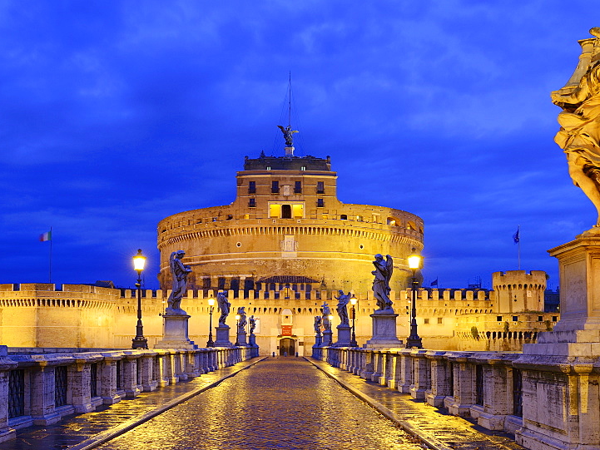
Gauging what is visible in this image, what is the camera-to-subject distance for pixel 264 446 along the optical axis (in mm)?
9199

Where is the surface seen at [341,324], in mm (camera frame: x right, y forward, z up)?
(2151, 42704, -5192)

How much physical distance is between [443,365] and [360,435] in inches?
171

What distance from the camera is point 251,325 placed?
7099cm

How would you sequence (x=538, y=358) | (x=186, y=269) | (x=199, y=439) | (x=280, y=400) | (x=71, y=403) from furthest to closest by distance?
1. (x=186, y=269)
2. (x=280, y=400)
3. (x=71, y=403)
4. (x=199, y=439)
5. (x=538, y=358)

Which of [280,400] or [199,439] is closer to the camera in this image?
[199,439]

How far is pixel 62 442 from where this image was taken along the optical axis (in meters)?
8.85

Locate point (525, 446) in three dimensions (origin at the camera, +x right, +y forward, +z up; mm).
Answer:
(2351, 8677, -2312)

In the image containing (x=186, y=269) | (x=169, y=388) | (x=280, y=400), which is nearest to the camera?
(x=280, y=400)

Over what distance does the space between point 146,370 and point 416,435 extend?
29.9 ft

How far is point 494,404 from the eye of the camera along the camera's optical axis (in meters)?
10.5

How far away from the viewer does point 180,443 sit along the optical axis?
9342 mm

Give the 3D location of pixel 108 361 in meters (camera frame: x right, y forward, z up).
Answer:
(-3.32, 14.06, -2.37)

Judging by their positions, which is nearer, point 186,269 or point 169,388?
point 169,388

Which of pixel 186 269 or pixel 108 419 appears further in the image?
pixel 186 269

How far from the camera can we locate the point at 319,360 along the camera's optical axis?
53820 millimetres

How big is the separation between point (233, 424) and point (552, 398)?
488 centimetres

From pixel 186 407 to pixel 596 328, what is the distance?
26.9 feet

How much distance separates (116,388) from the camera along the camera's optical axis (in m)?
14.8

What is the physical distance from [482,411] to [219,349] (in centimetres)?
2273

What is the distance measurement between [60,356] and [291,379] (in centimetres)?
1313

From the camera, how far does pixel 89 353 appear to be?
14137 mm

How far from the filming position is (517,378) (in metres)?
10.2
